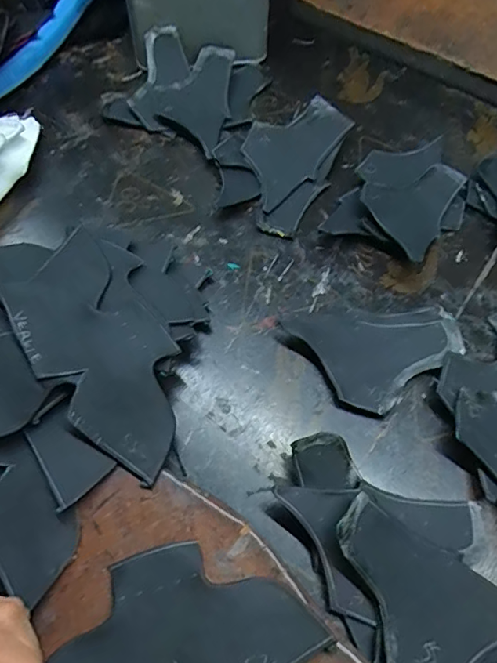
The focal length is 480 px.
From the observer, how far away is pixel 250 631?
280 mm

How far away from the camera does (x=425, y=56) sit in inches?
21.33

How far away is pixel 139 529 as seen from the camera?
1.014 feet

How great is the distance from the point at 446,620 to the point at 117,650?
20.1 cm

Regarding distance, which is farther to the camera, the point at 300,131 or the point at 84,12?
the point at 84,12

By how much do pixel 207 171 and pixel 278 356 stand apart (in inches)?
8.29

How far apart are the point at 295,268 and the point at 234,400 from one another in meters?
0.137

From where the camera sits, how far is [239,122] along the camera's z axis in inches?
20.19

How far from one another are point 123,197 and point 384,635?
16.43 inches

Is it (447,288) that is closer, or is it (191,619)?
(191,619)

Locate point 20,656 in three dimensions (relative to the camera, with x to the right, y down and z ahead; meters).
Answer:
(-0.112, 0.161, 0.236)

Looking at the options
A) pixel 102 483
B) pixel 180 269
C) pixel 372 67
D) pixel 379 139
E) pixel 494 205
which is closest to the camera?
pixel 102 483

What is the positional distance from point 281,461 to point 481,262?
26.3 cm

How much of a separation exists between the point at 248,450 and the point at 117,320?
136 millimetres

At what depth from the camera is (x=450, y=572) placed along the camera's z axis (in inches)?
12.16

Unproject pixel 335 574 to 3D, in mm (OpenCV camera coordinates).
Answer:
(56, 156, 307)

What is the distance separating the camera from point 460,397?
35.6 centimetres

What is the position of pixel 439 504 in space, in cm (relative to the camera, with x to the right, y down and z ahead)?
(13.2, 11.9, 32.9)

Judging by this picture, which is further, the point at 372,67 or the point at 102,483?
the point at 372,67

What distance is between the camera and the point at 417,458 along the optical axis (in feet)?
1.163

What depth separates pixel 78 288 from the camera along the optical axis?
357 millimetres

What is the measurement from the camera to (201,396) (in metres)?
0.374

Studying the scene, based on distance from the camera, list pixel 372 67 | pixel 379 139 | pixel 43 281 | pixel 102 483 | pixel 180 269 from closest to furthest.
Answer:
1. pixel 102 483
2. pixel 43 281
3. pixel 180 269
4. pixel 379 139
5. pixel 372 67
